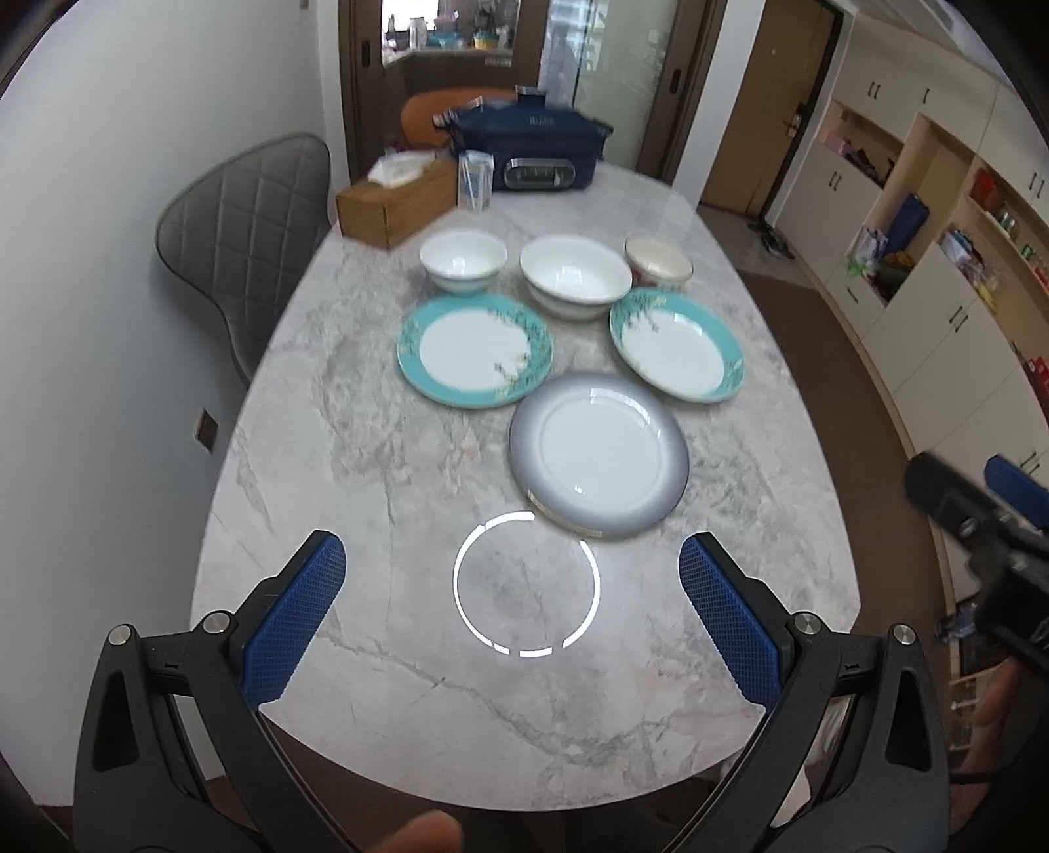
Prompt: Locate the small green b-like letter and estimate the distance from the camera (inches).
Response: I can't tell, because I don't see any small green b-like letter.

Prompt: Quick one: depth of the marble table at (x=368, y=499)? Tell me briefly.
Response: From the lens, the marble table at (x=368, y=499) is about 16.6 inches away.

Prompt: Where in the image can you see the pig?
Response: This image doesn't seem to have a pig in it.

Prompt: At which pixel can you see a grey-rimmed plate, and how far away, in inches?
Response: (x=598, y=453), 18.4 inches

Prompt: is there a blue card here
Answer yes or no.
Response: no

